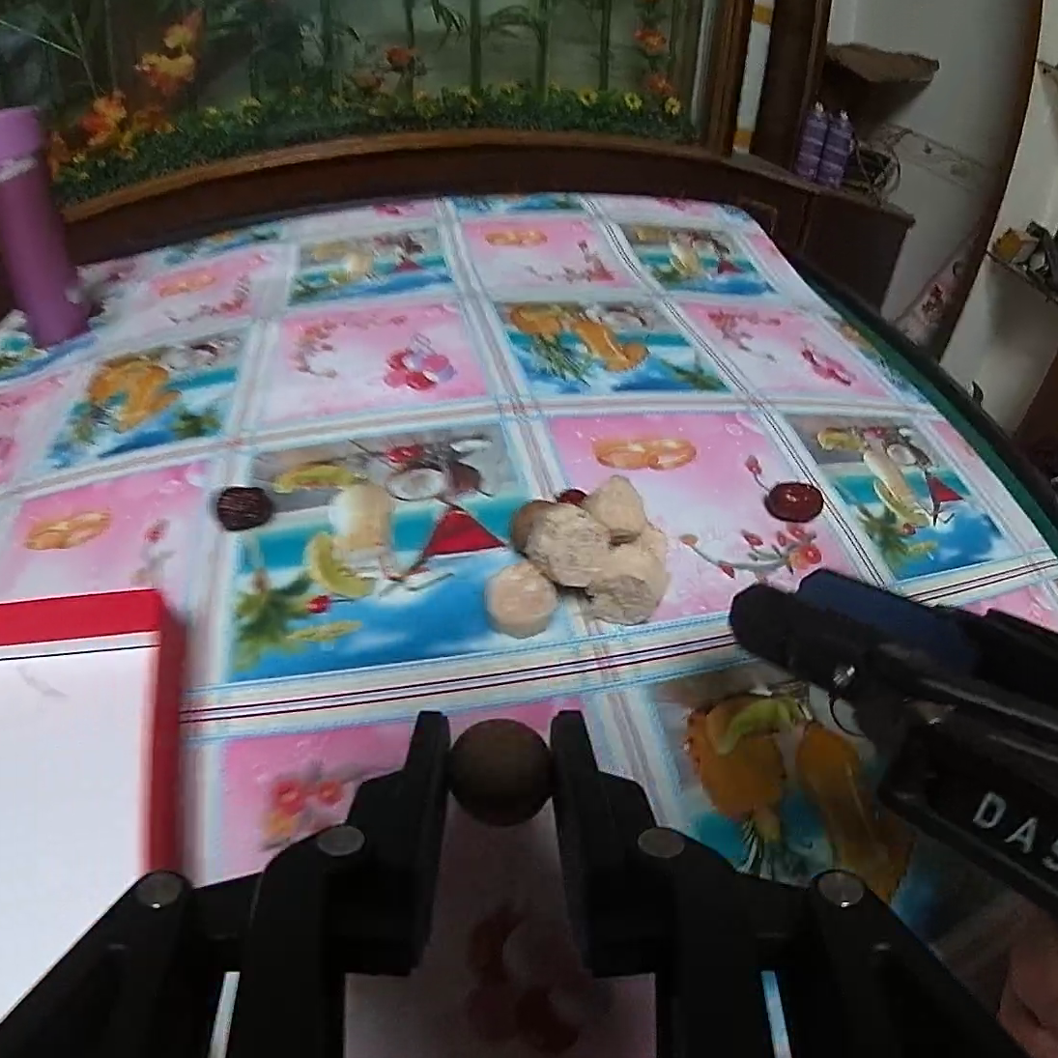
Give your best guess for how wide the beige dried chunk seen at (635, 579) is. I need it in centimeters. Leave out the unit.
2.3

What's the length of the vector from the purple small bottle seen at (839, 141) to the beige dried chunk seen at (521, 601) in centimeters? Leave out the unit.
153.2

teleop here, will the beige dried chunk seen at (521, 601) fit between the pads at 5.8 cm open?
Yes.

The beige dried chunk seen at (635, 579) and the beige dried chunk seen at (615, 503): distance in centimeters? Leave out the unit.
3.2

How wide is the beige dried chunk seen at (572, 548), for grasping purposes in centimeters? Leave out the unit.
2.8

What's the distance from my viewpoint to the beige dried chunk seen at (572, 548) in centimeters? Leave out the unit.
19.9

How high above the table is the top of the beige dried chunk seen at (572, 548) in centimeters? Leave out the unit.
3.4

